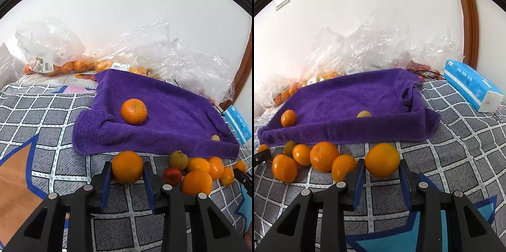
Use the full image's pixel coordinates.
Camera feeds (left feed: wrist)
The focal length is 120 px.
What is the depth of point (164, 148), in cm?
15.6
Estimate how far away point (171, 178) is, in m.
0.128
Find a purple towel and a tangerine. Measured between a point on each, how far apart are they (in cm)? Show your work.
Purple towel: at (168, 108), depth ≈ 26.0 cm
Tangerine: at (133, 110), depth ≈ 17.1 cm
Offset across the image ≈ 8.9 cm
Depth offset = 26.0 − 17.1 = 8.9 cm
Distance = √(offset across the image² + depth offset²) = √(8.9² + 8.9²) = 12.6 cm
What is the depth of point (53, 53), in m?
0.178
